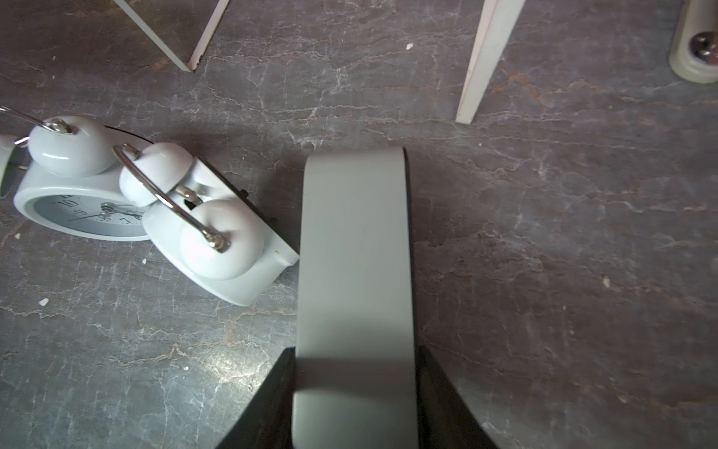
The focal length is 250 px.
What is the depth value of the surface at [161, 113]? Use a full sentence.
The range from the camera to the surface at [161, 113] is 26.2 centimeters.
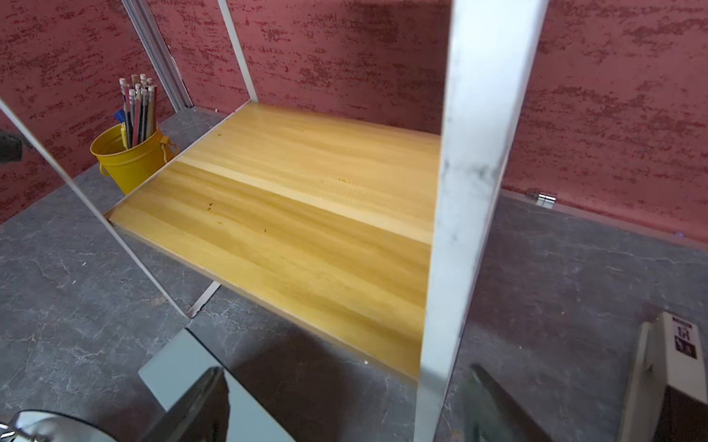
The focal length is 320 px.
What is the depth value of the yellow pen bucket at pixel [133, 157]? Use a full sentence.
The range from the camera to the yellow pen bucket at pixel [133, 157] is 43.1 centimeters.
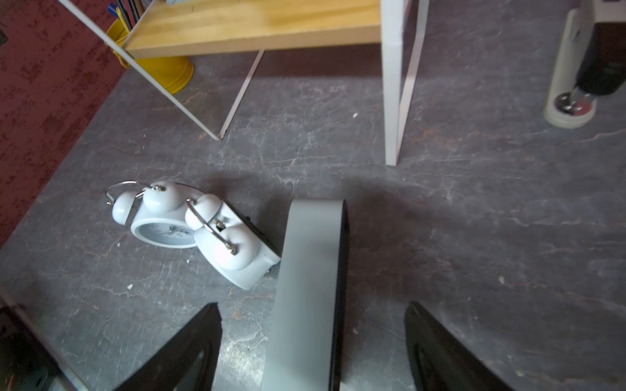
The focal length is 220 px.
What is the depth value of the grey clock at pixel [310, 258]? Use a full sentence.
The range from the camera to the grey clock at pixel [310, 258] is 15.2 centimeters.
